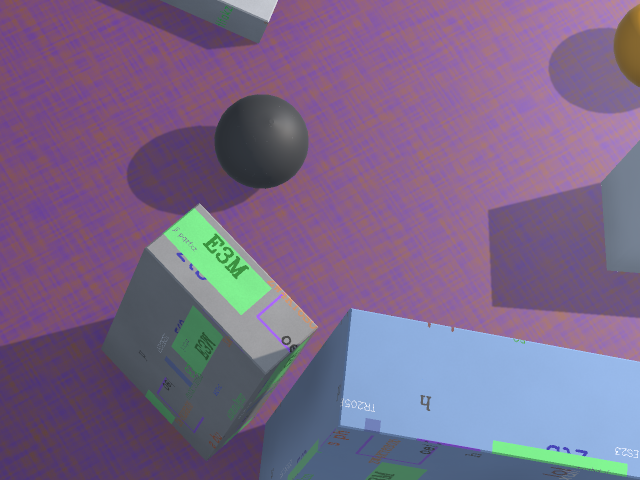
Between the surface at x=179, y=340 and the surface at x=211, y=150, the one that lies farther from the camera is the surface at x=211, y=150.
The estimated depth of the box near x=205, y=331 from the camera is 104.6 cm.
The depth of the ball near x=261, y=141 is 119.4 cm.
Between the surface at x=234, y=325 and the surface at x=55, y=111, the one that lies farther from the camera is the surface at x=55, y=111.
